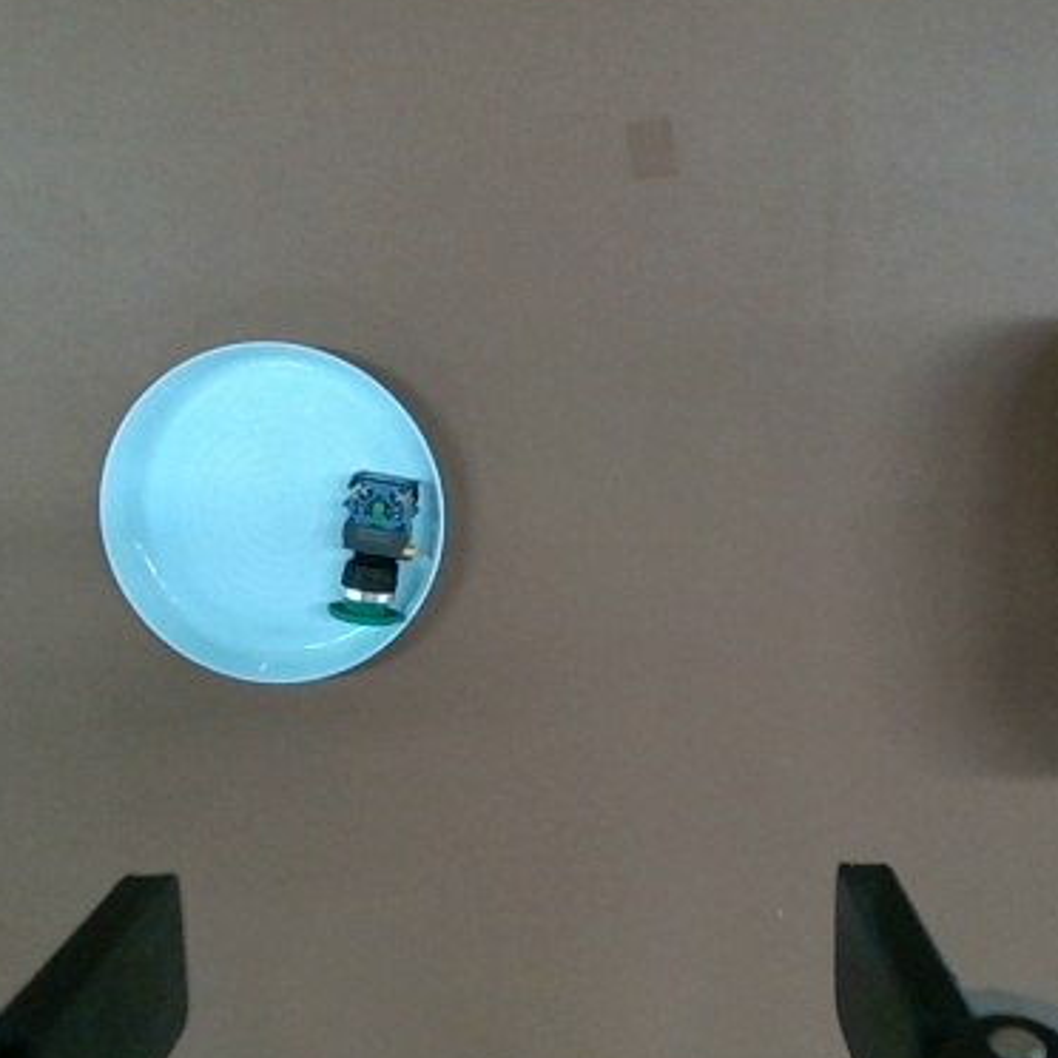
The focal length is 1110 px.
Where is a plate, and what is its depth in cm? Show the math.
Pixel: (231, 459)
Edges: (100, 513), (442, 513)
Span in pixels = 442 - 100 = 342 px
True span ≈ 18.3 cm
Depth = focal length · true span / span in pixels = 1110 · 18.3 / 342 = 59.4 cm
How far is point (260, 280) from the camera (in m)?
0.585
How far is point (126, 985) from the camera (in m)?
0.131
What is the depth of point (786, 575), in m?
0.603
